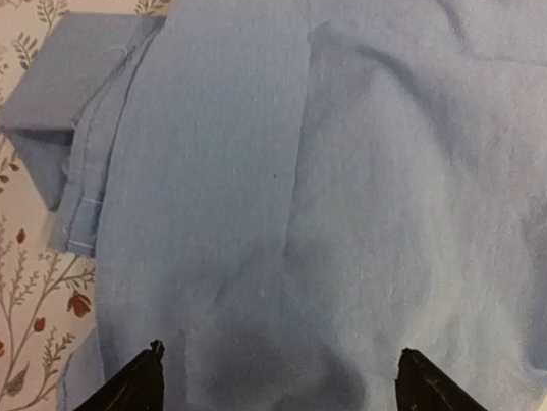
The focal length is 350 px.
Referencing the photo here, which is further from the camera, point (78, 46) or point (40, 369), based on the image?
point (78, 46)

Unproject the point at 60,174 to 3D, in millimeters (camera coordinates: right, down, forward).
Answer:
(-105, -14, 150)

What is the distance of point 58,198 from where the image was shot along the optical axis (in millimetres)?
147

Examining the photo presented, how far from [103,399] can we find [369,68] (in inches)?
6.53

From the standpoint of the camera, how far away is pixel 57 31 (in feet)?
0.577

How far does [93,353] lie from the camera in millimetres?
133

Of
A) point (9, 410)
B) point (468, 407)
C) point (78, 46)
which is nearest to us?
point (468, 407)

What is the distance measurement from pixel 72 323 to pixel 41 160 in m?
0.083

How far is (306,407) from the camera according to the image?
124 millimetres

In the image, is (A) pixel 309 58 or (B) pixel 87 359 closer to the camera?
(B) pixel 87 359

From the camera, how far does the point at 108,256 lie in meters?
0.129

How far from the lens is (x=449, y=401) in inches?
2.49

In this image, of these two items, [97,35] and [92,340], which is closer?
[92,340]

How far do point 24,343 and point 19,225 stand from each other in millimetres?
58

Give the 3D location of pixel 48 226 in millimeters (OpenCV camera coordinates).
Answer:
(-109, 11, 145)

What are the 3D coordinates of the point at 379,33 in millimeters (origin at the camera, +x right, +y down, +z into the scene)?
(57, -92, 164)

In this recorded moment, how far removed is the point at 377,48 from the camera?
160mm

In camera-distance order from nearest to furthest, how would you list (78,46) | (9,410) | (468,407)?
1. (468,407)
2. (9,410)
3. (78,46)

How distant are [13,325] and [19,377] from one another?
2.6cm

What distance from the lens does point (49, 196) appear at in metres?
0.148

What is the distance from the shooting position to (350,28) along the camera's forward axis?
0.543ft

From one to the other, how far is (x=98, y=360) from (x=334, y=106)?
0.512 feet

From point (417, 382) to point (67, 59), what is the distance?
0.737 feet
